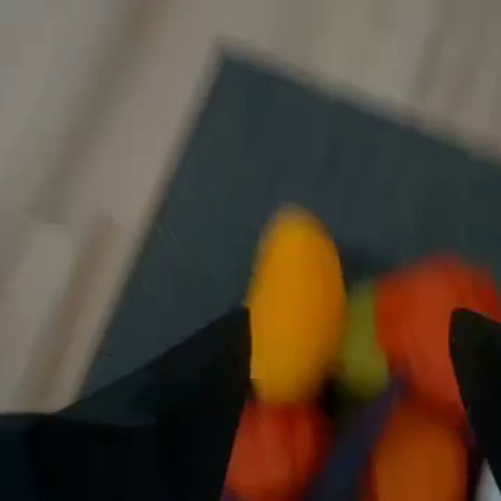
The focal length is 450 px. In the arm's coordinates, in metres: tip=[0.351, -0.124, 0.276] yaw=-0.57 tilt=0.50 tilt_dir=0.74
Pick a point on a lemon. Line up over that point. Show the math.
Lemon: pixel (295, 298)
Where the gripper would land: (302, 323)
Offset right in the picture ≈ -0.004 m
Offset up in the picture ≈ 0.013 m
Picture right, in the arm's axes = (cos(yaw), sin(yaw)) = (cos(-0.57), sin(-0.57)) = (0.842, -0.540)
Picture up, in the arm's axes = (-sin(yaw), cos(yaw)) = (0.540, 0.842)
Move = offset right × picture right + offset up × picture up = -0.004 × (0.842, -0.540) + 0.013 × (0.540, 0.842) = (0.004, 0.013) m
Goal = tip + move = (0.351, -0.124) + (0.004, 0.013) = (0.355, -0.111) m
Distance to move = √(0.004² + 0.013²) = 0.014 m
Lined up already (within 0.02 m)? 0.014 < 0.02, so yes
